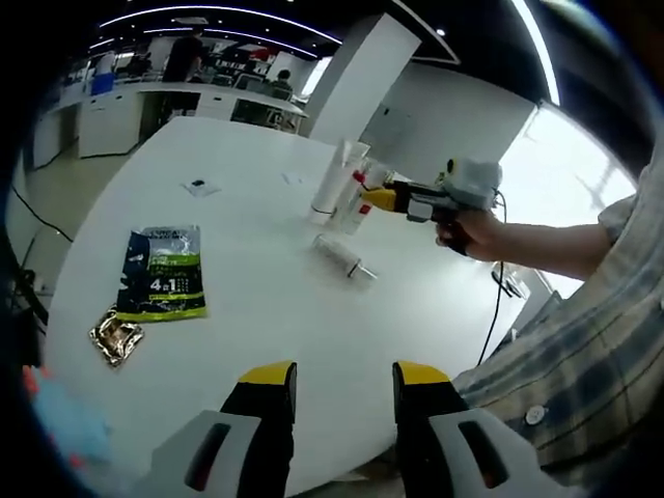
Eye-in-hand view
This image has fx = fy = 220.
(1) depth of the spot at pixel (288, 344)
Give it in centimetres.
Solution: That's 23.5 cm.
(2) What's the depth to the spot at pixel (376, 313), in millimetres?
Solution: Somewhere near 338 mm.
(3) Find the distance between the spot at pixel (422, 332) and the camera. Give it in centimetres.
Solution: Approximately 35.5 cm.
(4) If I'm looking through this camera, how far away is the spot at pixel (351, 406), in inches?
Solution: I'd estimate 8.3 in.
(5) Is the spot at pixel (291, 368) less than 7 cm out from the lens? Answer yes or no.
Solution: No.
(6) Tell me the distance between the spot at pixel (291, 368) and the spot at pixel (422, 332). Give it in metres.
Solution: Close to 0.316 m.
